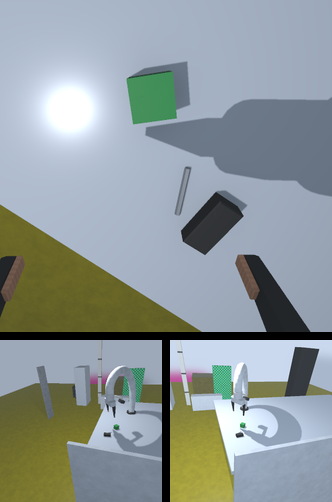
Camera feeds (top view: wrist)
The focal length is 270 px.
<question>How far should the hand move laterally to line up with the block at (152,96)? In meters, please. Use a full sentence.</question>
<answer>Taken left-right from the claw, the block at (152,96) is located 0.017 meters right.</answer>
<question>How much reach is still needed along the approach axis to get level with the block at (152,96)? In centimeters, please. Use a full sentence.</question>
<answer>Depth-wise, along the approach, the block at (152,96) lies in front of the fingers by 11.7 centimeters.</answer>
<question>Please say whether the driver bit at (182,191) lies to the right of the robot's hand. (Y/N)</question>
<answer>Y</answer>
